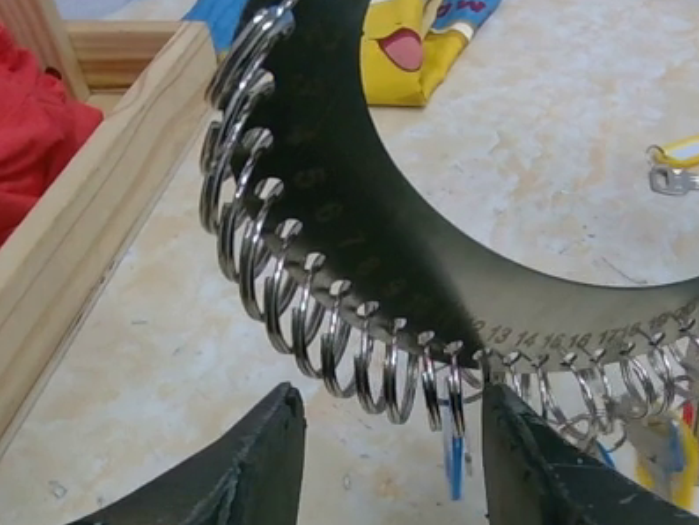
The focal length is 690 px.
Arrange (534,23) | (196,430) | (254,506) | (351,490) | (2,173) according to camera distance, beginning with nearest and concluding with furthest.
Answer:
(254,506) < (351,490) < (196,430) < (2,173) < (534,23)

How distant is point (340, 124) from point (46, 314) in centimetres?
26.1

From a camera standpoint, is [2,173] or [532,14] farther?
[532,14]

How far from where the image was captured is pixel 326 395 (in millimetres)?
295

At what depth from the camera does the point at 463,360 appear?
13.6 centimetres

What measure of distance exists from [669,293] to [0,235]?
1.055 ft

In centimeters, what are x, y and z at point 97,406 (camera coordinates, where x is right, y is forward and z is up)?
(-11.0, 30.3, -6.3)

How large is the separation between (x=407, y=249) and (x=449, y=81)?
399mm

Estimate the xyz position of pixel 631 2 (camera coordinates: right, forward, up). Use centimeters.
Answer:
(23.1, 56.3, 21.2)

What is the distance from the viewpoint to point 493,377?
5.55 inches

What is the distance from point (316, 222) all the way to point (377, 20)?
1.401ft

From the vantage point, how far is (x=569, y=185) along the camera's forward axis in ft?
1.274

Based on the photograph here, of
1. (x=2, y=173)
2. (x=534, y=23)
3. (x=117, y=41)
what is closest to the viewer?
(x=2, y=173)

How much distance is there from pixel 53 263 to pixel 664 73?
1.332ft

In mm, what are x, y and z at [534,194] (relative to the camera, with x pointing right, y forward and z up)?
(104, 386, 38)

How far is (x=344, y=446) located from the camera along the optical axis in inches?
10.81

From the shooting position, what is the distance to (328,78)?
92 mm

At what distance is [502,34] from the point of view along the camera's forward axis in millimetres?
538

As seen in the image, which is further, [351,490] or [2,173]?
[2,173]

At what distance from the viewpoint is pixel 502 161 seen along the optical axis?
41.2cm

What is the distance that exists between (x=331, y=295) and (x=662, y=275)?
26.6 centimetres

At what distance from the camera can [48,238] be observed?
317 millimetres

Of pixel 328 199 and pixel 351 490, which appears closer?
pixel 328 199
